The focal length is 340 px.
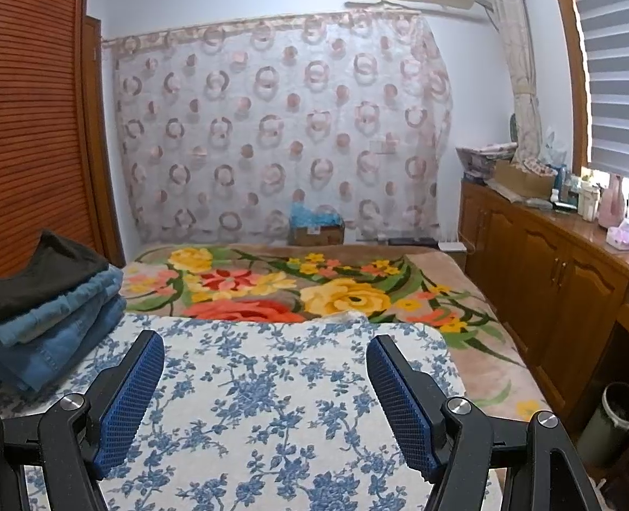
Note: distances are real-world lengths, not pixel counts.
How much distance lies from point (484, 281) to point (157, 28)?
2.727 m

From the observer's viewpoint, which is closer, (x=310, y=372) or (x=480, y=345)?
(x=310, y=372)

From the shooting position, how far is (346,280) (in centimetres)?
130.1

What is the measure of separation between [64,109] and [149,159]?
1.117 metres

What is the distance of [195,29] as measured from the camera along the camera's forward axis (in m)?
1.755

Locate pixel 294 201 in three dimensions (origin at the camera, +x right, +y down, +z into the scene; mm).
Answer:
(-132, -360, 2203)

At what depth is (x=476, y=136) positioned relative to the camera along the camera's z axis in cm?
203.3

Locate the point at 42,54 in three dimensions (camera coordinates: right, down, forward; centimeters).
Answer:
(-97.6, -75.9, 75.7)

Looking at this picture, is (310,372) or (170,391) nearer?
(170,391)

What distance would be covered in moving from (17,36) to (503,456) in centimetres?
141.5

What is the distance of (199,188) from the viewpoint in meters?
2.154

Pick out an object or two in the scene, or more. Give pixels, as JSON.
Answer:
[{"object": "bin", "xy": [610, 419]}]

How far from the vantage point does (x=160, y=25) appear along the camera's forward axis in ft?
5.688

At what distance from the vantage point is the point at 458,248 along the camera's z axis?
2155 mm

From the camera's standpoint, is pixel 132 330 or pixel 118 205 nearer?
pixel 132 330

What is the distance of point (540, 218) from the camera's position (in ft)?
4.227

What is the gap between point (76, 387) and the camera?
0.351 m

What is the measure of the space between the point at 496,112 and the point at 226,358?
7.800ft
